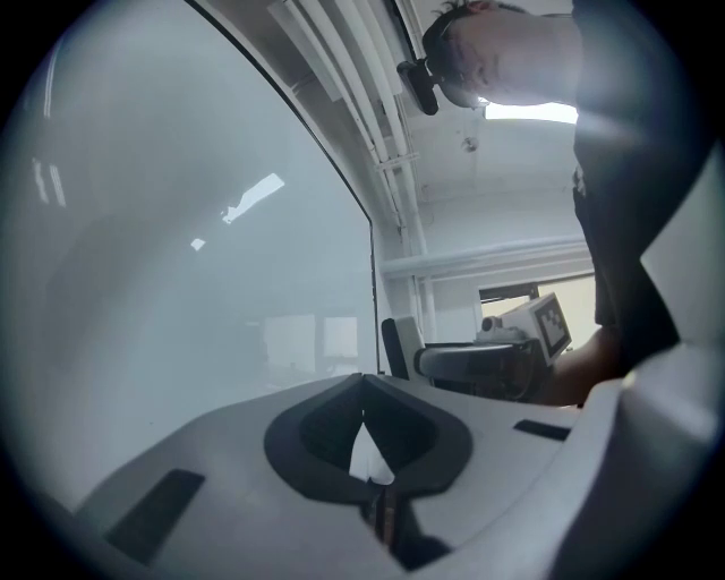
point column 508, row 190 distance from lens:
6.4 ft
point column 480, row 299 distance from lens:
6.5 ft
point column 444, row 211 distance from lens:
7.2 ft
